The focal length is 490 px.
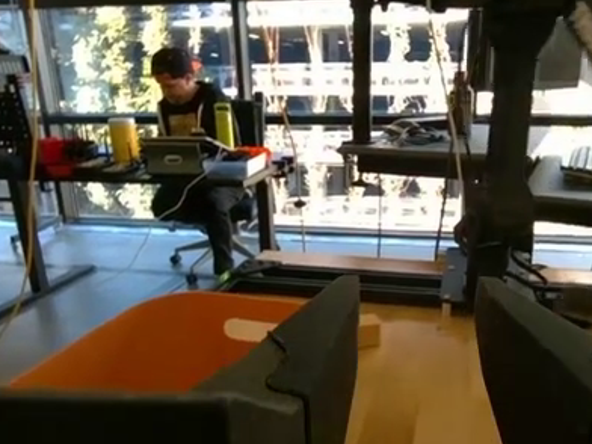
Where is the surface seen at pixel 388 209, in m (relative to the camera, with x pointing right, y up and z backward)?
(0.634, 0.086, -3.257)

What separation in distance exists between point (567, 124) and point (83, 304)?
300.1cm

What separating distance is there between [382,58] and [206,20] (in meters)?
1.206

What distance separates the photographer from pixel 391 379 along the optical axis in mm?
502

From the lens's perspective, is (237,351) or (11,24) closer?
(237,351)

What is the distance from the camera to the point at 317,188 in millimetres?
3396

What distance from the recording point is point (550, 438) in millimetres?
65

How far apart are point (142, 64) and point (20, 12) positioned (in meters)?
0.758

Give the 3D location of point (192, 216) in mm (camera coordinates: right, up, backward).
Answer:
(-444, 24, -2260)

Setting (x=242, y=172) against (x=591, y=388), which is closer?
(x=591, y=388)

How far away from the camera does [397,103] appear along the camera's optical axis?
10.111ft

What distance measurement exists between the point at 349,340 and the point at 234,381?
0.027 meters

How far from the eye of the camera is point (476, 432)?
414mm

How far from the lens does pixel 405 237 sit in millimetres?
3264

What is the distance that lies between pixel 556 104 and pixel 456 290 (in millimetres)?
2829

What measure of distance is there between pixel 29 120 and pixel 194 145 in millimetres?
654

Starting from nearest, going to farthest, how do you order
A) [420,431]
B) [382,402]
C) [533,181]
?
1. [420,431]
2. [382,402]
3. [533,181]

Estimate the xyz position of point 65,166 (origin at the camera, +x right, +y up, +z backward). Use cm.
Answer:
(-93.8, 23.0, -218.7)

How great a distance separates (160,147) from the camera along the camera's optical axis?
2035mm

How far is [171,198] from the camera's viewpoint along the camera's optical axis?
2199 millimetres

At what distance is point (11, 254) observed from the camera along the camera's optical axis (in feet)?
11.474

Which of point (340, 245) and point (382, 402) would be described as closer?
point (382, 402)

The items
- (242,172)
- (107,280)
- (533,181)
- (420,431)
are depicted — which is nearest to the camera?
(420,431)
